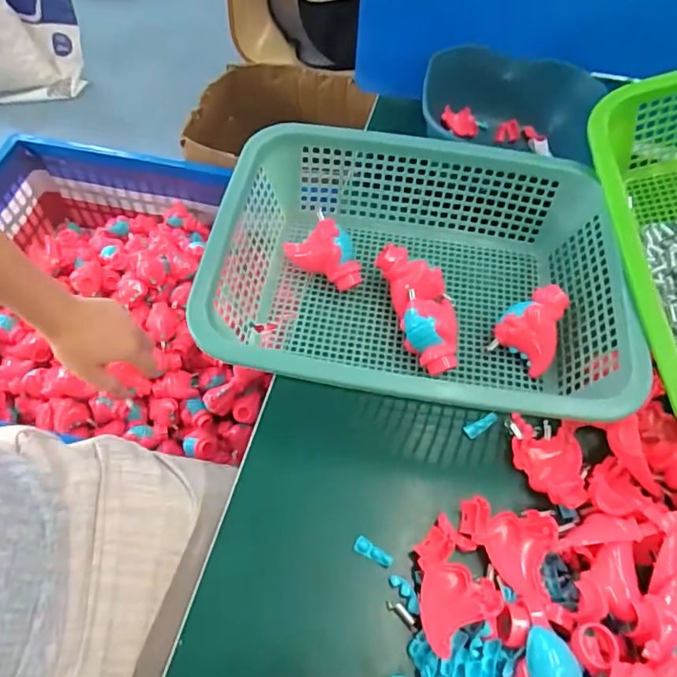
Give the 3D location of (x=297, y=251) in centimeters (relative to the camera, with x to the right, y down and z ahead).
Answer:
(-4.1, -8.6, 49.6)

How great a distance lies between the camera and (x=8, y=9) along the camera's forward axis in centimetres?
153.3

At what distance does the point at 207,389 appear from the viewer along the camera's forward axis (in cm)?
86.3

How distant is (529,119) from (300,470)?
0.52 meters

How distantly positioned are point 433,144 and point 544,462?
12.09 inches

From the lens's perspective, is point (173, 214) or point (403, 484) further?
point (173, 214)

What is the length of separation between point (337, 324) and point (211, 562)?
235 millimetres

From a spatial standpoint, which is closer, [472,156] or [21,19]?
[472,156]

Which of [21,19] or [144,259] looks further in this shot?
[21,19]

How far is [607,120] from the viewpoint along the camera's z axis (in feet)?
1.59

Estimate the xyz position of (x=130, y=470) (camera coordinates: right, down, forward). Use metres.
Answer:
(-0.182, 0.116, 0.439)

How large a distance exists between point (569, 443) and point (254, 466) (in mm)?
271

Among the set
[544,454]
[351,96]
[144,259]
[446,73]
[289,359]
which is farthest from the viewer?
[351,96]

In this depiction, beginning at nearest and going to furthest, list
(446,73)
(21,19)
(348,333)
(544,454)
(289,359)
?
(289,359) < (544,454) < (348,333) < (446,73) < (21,19)

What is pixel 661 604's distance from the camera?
32.4 centimetres

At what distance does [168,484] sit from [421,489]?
22.5 centimetres

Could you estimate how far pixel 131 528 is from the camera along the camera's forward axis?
406mm

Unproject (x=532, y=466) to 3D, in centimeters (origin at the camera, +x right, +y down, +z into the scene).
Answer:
(15.8, 10.5, 41.0)

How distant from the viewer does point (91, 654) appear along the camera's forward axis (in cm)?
34.2

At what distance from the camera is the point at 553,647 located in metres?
0.31

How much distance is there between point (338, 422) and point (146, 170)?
2.651 feet

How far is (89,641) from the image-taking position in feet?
1.12

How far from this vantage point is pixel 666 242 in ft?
1.57
